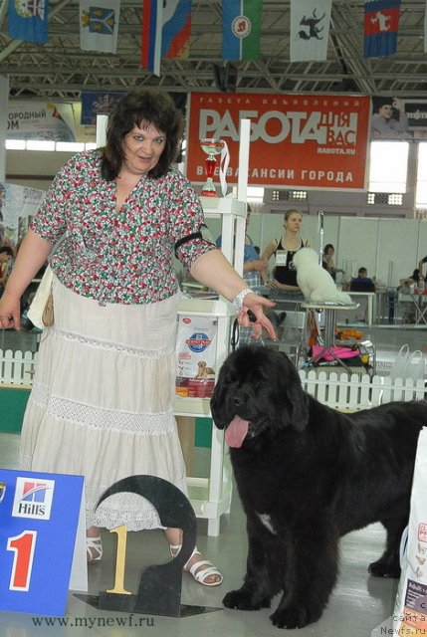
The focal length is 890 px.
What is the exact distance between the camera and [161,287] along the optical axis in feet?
9.50

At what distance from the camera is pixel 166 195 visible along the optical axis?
9.27ft

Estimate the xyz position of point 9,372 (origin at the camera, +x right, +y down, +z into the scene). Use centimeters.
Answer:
(-145, 39, 633)

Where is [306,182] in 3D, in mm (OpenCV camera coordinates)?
(1388, -2037, 13312)

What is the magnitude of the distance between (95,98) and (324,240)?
17.0 ft

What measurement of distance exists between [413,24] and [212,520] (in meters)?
13.7

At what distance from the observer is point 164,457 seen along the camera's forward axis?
2998 mm

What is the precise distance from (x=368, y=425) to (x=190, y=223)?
894 mm

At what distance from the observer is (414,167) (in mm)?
22750

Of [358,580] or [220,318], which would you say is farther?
[220,318]

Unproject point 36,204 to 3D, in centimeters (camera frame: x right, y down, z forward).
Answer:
(-241, -155, 1207)

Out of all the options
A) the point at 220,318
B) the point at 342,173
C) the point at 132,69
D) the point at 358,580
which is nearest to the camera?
the point at 358,580

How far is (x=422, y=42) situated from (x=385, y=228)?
139 inches

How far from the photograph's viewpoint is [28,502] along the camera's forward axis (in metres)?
2.67

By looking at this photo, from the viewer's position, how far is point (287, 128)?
44.0 feet

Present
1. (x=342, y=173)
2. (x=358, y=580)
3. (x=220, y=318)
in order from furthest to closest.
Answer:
(x=342, y=173)
(x=220, y=318)
(x=358, y=580)

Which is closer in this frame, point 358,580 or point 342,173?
point 358,580

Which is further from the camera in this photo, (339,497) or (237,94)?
(237,94)

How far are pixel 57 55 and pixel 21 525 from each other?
17129mm

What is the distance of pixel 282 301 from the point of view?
8617 mm

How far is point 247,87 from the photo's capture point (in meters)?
20.8

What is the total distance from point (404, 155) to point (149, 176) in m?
20.5

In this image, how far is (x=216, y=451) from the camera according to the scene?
12.6ft
